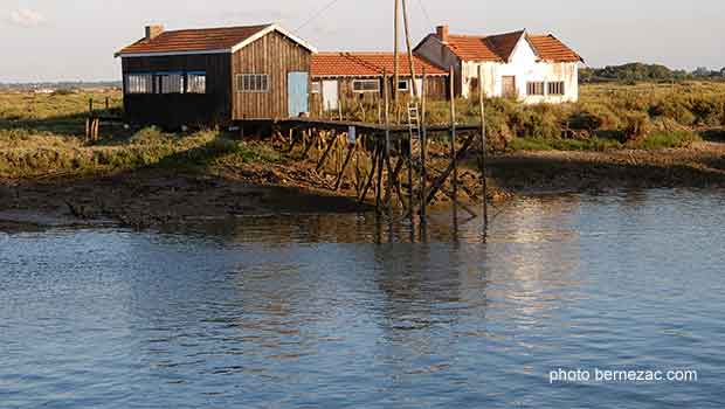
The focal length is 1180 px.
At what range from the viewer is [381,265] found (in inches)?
1206

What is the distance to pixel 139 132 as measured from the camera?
49188 mm

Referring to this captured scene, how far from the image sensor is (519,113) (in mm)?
57250

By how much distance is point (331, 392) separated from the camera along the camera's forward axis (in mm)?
19688

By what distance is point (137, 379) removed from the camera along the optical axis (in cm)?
2047

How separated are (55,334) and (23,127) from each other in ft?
106

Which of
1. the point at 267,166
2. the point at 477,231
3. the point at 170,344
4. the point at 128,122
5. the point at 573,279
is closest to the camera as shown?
the point at 170,344

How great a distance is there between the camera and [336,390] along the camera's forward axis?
1975 centimetres

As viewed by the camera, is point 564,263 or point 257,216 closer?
point 564,263

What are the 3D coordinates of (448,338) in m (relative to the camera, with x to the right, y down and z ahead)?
(1.68, 2.61, 22.97)

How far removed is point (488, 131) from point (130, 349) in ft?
106

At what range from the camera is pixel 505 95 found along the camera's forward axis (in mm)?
67000

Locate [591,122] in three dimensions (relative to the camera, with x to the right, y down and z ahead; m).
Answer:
(11.22, -4.05, 57.81)

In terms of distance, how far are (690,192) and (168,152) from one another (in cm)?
2045

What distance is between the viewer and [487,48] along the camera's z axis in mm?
68188

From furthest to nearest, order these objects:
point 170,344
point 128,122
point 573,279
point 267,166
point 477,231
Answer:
point 128,122
point 267,166
point 477,231
point 573,279
point 170,344

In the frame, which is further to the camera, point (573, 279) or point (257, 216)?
point (257, 216)

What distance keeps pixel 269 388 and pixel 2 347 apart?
232 inches

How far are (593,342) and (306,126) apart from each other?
23906mm

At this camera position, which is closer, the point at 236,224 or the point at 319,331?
the point at 319,331

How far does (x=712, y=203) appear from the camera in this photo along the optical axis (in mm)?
43000

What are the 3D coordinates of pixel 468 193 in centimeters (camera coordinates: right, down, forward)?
(392, -41, 4362)

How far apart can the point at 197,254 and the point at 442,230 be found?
8256 millimetres
